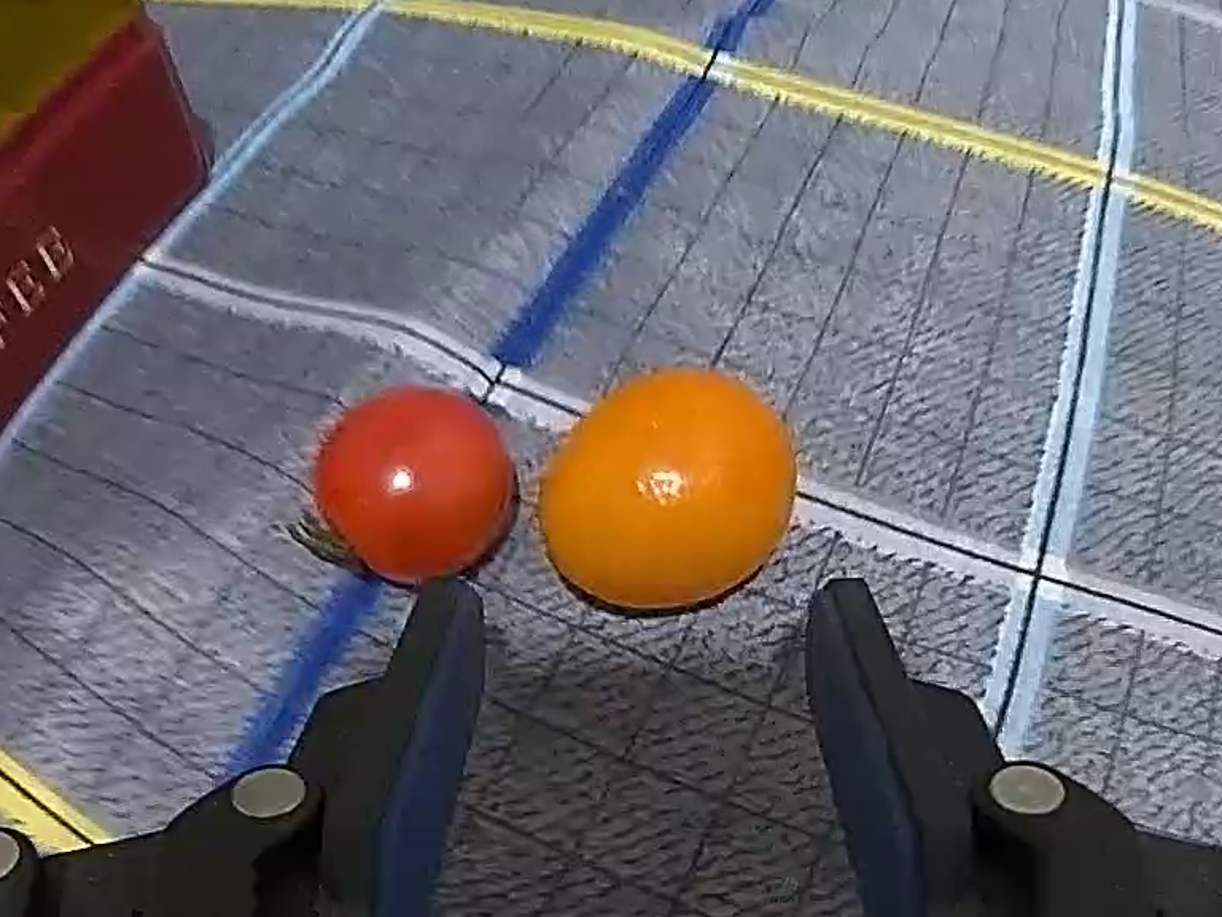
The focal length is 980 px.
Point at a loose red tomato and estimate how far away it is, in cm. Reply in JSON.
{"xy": [414, 484], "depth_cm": 14.0}
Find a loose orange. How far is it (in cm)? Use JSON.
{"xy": [669, 487], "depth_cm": 13.3}
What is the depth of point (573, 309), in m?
0.191
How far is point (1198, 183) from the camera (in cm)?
20.9
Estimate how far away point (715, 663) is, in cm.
14.5
